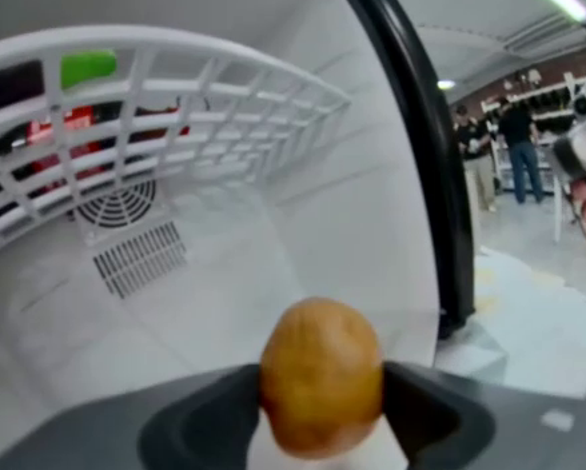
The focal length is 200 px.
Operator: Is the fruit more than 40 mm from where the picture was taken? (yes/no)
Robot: yes
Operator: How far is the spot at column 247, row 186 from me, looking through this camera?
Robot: about 282 mm
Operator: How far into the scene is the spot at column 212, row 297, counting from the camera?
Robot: about 220 mm
